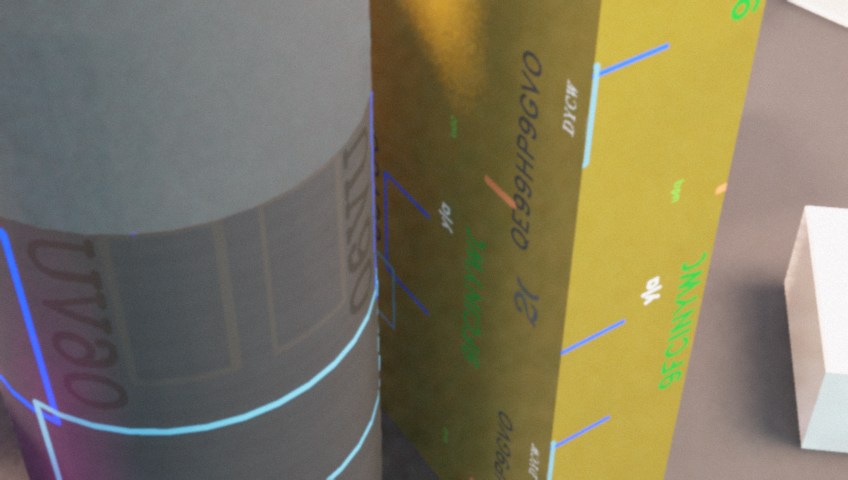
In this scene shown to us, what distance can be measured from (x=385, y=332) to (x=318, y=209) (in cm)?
13.1

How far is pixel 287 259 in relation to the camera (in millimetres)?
215

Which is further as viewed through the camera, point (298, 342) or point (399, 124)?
point (399, 124)

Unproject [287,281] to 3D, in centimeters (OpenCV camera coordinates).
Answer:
(-2.2, 0.7, 21.9)

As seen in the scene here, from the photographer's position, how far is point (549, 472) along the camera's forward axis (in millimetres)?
291

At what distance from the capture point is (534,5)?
0.224 metres

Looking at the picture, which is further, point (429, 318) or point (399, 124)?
point (429, 318)

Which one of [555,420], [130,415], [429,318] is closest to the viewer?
[130,415]

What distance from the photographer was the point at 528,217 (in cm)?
25.4

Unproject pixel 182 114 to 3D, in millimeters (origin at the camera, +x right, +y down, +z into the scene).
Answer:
(-34, -18, 186)

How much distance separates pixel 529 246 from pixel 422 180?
3.9 cm

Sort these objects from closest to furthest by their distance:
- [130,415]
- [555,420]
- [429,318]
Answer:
[130,415] < [555,420] < [429,318]

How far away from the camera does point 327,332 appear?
23.5cm

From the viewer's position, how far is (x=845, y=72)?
48.2 centimetres

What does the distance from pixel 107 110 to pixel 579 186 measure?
8.8 cm

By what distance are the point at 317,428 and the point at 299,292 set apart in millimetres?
38

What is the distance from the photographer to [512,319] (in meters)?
0.277

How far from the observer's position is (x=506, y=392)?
293mm

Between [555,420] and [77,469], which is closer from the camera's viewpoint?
[77,469]

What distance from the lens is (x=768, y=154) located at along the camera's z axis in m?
0.448

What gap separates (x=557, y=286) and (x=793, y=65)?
0.264 metres

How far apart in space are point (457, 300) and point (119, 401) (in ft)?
0.307

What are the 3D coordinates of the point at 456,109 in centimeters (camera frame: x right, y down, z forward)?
(0.6, -2.6, 26.2)
